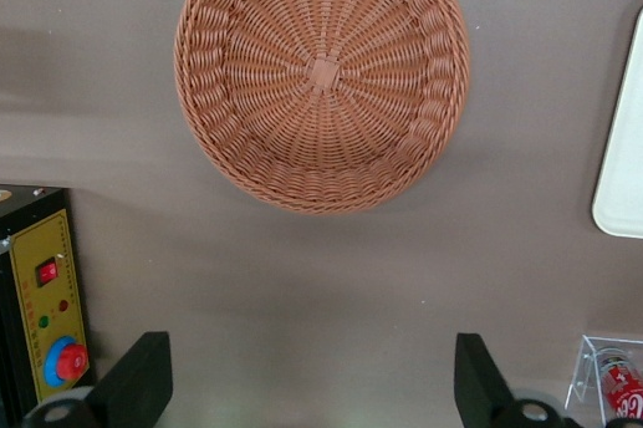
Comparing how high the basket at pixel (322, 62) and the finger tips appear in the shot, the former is higher.
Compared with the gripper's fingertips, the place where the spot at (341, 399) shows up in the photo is lower.
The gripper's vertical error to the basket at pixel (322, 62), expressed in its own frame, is 12.3 centimeters up.
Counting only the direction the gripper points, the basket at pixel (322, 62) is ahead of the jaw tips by 37.9 centimeters.
